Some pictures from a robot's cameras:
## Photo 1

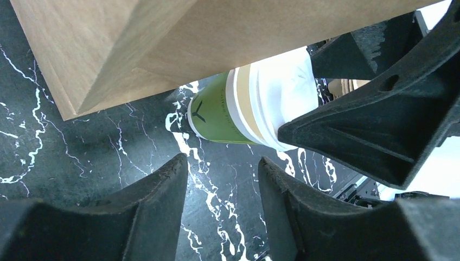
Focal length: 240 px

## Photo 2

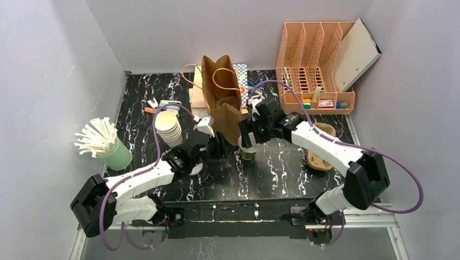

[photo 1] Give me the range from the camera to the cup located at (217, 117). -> about 0.214 m
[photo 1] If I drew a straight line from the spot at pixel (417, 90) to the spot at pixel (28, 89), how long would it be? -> about 0.264 m
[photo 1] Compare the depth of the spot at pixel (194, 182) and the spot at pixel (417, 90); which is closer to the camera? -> the spot at pixel (417, 90)
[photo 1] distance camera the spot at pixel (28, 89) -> about 0.192 m
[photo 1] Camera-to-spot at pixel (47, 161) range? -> about 0.194 m
